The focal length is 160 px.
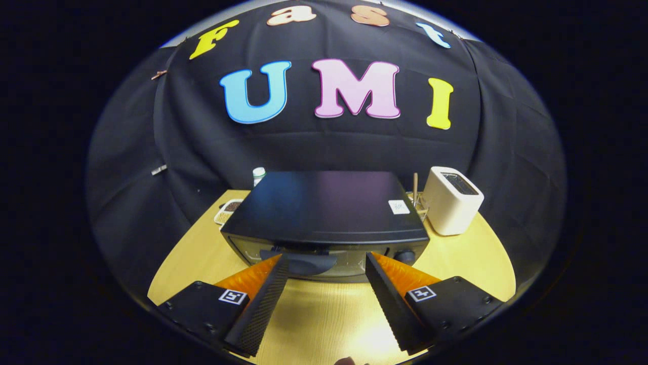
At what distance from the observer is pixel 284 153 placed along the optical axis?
2.210ft

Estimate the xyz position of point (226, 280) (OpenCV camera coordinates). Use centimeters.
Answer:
(-7.2, 7.7, 7.7)

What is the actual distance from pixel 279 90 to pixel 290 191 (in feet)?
1.674

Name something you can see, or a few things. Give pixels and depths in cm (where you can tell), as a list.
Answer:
- wooden stick (415, 182)
- wooden table (324, 314)
- black toaster oven (324, 210): 25.7 cm
- dark curved handle (304, 261): 17.7 cm
- white pop-up toaster (452, 200): 32.2 cm
- control knob (403, 256): 18.9 cm

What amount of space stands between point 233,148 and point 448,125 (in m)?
1.043

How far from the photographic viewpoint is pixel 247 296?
0.063 meters

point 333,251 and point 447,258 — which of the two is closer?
point 333,251

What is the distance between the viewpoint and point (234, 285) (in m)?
0.074

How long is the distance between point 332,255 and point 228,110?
74.5cm

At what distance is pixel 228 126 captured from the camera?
0.593 m

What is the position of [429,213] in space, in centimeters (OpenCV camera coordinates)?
(31.3, 10.3, 42.9)

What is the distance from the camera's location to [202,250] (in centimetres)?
31.9

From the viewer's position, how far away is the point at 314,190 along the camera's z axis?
0.314 metres

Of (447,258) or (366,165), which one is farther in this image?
(366,165)

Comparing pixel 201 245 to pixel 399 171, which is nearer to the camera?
pixel 201 245

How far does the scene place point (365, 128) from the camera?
0.617 m

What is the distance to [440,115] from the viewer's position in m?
0.560

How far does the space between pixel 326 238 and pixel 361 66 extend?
692 millimetres
